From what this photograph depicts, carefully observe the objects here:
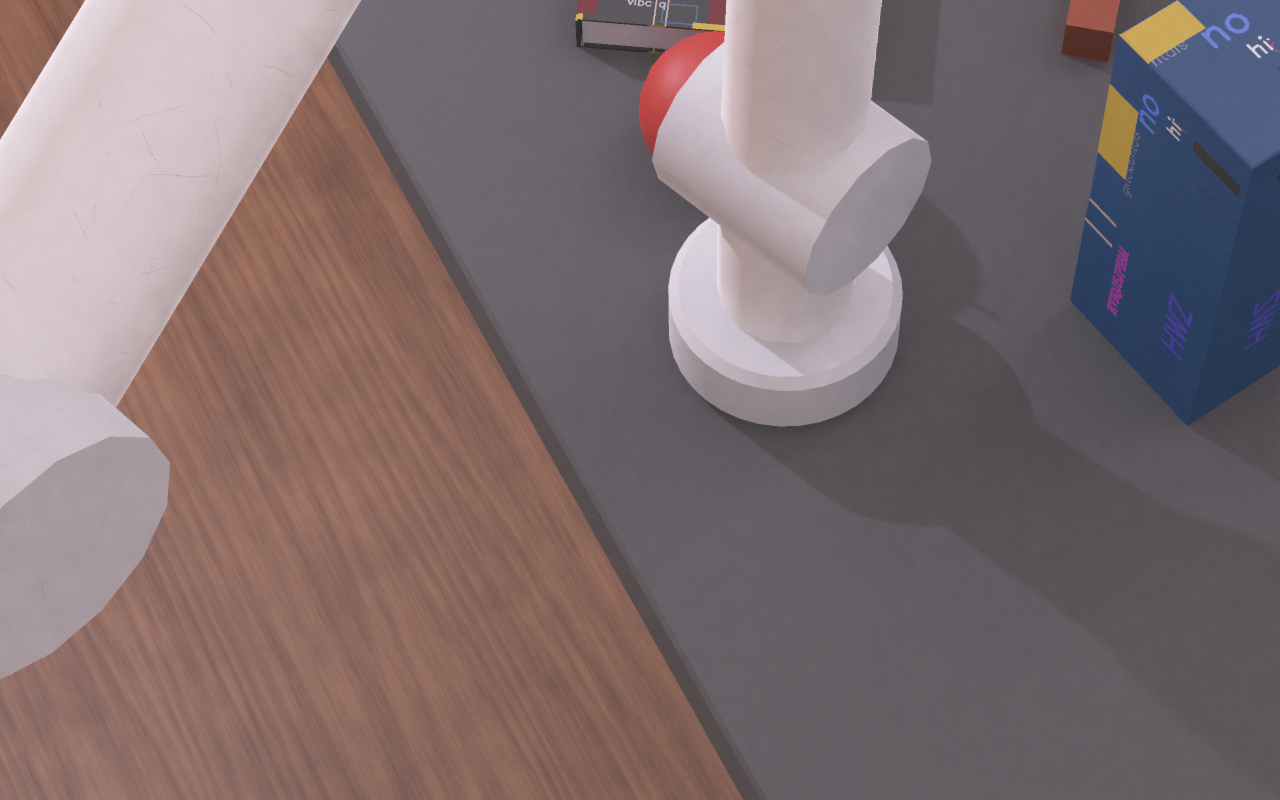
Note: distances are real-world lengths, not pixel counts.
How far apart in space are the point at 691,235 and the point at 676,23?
11.8 centimetres

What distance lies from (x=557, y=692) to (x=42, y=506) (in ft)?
4.582

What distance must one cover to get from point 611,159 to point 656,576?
0.200m

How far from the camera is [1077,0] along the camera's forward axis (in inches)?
54.99

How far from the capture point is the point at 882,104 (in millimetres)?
1395

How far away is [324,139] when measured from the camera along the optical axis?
2.347 metres

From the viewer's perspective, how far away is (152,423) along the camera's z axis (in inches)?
87.63

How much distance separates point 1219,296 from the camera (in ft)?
4.034

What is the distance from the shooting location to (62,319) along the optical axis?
29.29 inches

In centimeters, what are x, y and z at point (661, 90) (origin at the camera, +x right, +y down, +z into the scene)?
(0.9, -12.6, 133.6)

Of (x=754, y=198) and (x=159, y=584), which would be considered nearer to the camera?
(x=754, y=198)

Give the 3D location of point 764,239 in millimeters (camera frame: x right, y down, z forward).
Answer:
(46, -59, 1211)

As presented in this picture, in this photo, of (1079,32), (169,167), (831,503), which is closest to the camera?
(169,167)

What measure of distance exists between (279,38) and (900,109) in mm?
667

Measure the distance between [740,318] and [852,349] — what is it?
0.150 feet

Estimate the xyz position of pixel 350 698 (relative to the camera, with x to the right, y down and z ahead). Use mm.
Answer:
(-186, 192, 2117)

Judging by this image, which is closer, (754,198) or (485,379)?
(754,198)

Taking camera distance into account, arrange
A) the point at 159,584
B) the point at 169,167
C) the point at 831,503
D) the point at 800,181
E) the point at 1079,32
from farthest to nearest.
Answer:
the point at 159,584 > the point at 1079,32 > the point at 831,503 > the point at 800,181 > the point at 169,167

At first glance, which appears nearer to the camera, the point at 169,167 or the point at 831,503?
the point at 169,167

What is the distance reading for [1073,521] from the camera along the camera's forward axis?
1.289 m

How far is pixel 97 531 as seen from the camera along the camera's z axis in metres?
0.759

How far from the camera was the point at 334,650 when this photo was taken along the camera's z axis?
2.135 m

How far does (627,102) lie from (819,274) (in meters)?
0.211
